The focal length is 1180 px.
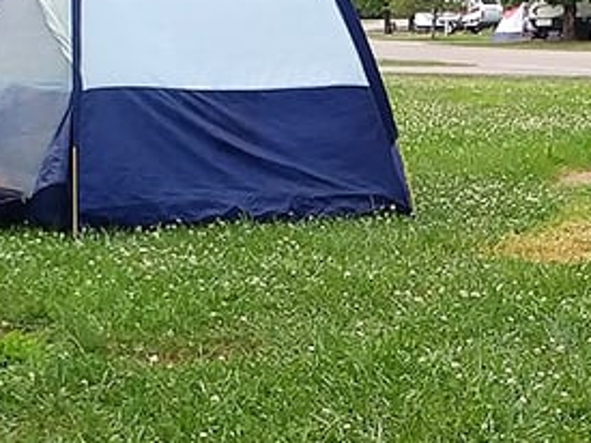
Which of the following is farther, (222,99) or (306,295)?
(222,99)

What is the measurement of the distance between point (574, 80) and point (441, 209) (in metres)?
11.7

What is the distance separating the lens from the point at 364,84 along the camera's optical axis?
22.3ft

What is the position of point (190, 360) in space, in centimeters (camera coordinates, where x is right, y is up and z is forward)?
(-36, -48, 415)

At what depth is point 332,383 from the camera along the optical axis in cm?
373

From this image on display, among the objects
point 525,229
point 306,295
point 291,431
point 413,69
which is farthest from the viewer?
point 413,69

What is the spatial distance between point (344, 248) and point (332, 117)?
1278 millimetres

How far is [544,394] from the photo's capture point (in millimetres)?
3528

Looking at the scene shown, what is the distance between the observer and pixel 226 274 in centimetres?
523

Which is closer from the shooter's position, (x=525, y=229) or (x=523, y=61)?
(x=525, y=229)

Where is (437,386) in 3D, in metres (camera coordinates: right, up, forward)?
(0.44, -0.51, 3.64)

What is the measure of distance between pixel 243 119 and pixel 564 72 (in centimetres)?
1488

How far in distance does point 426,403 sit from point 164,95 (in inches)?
131

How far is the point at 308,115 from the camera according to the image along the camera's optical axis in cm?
671

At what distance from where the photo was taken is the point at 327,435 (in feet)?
10.9

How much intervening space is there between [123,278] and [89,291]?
0.86ft

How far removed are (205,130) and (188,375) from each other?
2814 millimetres

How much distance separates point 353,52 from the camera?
6781 millimetres

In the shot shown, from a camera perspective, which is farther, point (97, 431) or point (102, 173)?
point (102, 173)

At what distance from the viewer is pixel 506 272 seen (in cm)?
512

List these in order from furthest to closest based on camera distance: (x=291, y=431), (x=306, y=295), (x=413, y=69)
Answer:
1. (x=413, y=69)
2. (x=306, y=295)
3. (x=291, y=431)

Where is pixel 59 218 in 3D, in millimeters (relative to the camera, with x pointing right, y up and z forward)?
(-1210, 19, 6328)

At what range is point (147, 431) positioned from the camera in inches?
135
